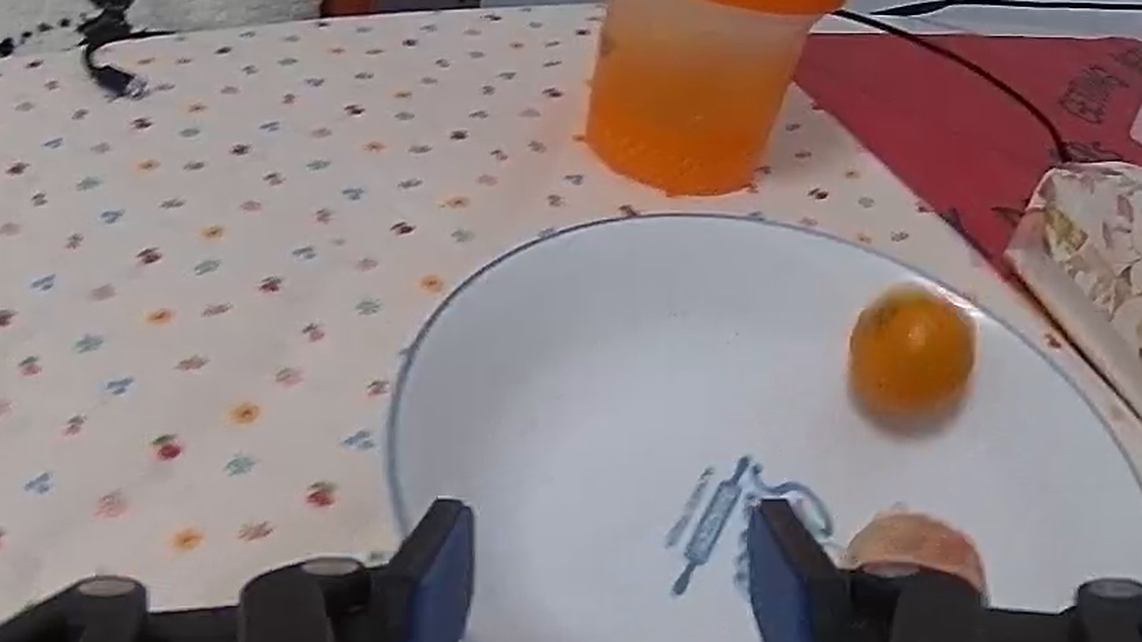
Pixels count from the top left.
Question: how wide would u say the orange near (x=913, y=351) is
[cm] Roughly is fine. Say it as you would aloud.
Answer: four centimetres

